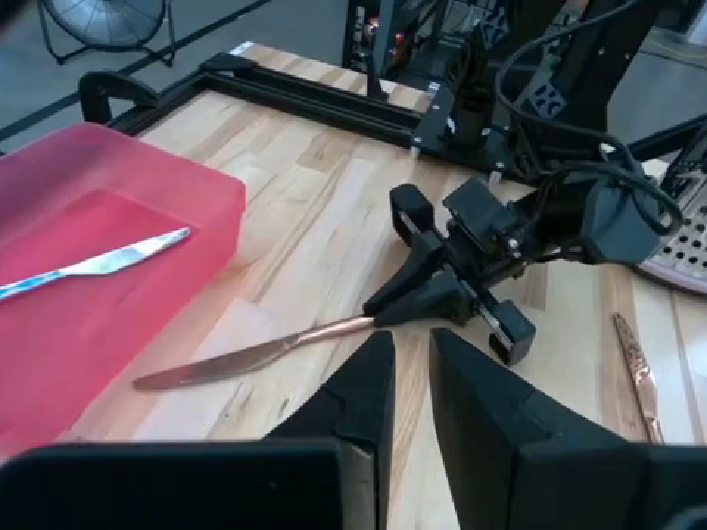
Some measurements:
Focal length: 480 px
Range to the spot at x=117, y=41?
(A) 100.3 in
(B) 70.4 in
A
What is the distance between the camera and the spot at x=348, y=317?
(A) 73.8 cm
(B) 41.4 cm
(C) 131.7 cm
B
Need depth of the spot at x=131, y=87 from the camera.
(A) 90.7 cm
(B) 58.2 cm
B
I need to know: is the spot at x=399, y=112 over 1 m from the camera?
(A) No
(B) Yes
A
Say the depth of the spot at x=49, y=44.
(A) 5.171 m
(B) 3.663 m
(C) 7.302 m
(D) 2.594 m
D
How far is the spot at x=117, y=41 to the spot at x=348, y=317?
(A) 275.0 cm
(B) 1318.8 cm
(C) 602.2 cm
A
